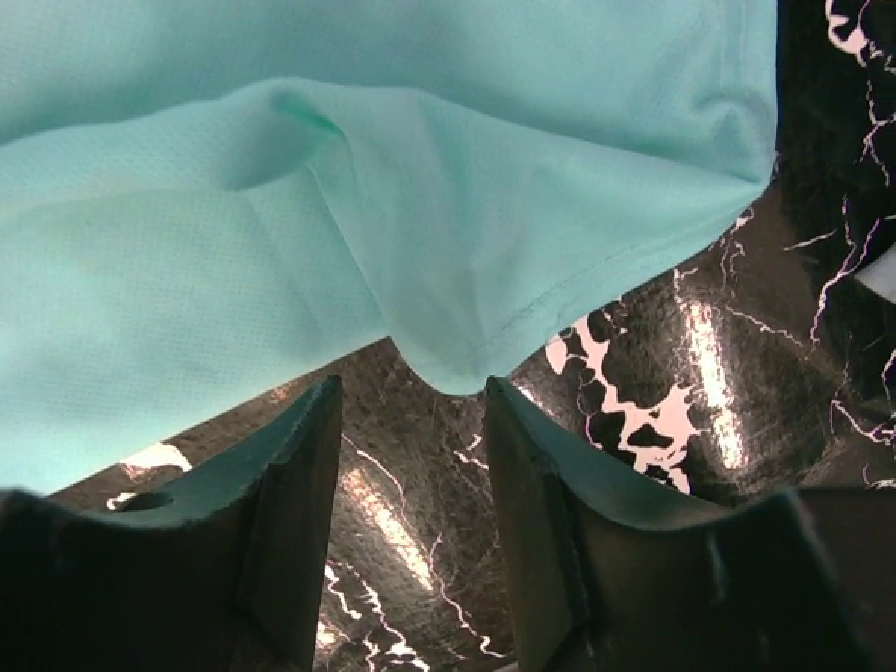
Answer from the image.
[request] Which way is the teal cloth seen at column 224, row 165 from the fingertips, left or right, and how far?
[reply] Around 35 millimeters to the left.
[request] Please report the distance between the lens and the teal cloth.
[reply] Roughly 112 millimeters from the viewpoint.
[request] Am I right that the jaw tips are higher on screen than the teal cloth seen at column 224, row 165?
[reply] No.
